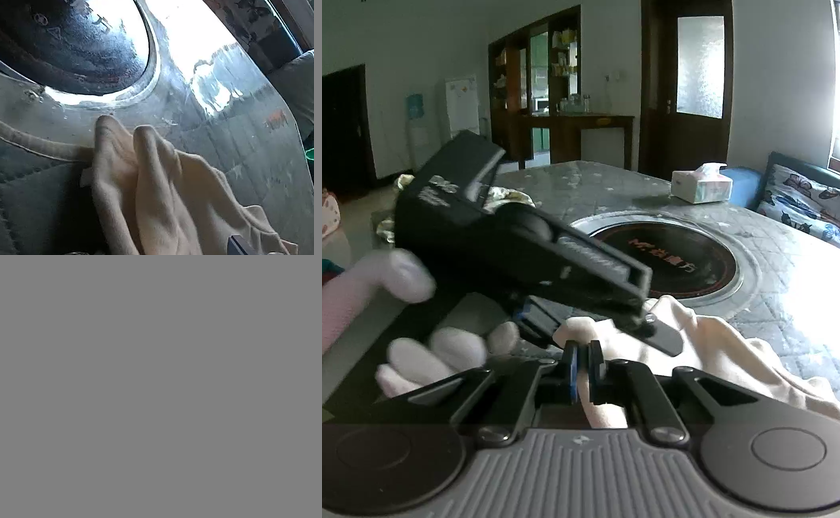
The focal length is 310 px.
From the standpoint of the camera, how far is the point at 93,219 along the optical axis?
0.537 ft

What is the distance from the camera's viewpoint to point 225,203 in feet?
0.66

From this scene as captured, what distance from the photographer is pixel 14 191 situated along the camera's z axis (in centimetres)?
13.7

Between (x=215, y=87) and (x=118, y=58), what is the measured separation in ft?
0.58

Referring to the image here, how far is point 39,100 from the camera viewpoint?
17.8 centimetres

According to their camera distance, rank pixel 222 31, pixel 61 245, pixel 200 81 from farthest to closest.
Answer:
pixel 222 31 > pixel 200 81 > pixel 61 245

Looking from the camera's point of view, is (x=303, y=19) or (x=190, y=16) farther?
(x=303, y=19)

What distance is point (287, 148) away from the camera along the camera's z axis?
0.56 metres

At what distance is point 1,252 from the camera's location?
0.12 metres

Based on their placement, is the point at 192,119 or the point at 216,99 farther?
the point at 216,99

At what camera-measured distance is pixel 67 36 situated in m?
0.23

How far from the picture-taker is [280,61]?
2.11 metres

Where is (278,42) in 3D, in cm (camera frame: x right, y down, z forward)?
(84.0, -62.2, 199.9)

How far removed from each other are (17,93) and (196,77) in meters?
0.24

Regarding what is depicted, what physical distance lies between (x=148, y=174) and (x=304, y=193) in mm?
477

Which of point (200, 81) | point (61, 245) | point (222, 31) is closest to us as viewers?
point (61, 245)

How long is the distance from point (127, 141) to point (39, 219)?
7.0cm

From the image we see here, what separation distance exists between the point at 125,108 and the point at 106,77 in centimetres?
2.9

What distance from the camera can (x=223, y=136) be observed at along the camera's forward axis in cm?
34.9

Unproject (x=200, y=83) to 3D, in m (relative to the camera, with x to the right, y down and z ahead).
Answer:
(0.053, -0.054, 0.370)

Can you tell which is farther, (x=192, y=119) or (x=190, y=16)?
(x=190, y=16)

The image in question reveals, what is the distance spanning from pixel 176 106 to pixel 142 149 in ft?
0.44

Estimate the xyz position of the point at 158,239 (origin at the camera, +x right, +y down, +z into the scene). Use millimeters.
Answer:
(0, 54, 143)
